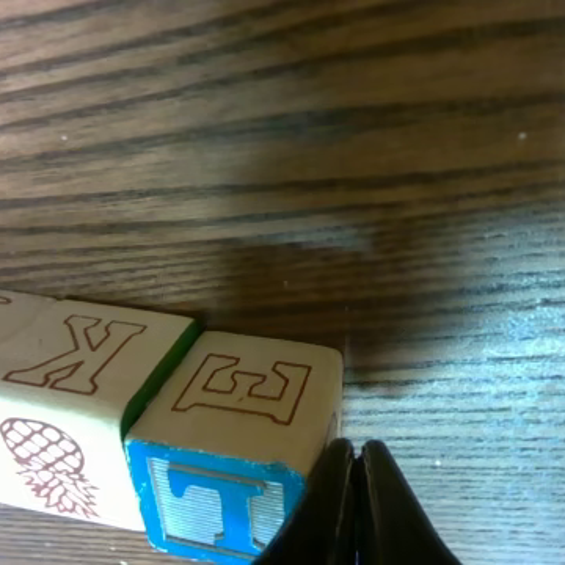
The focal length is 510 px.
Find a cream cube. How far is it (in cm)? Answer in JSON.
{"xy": [49, 400], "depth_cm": 8.3}
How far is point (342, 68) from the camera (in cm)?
7.6
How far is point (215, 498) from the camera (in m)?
0.084
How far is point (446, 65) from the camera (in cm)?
7.3
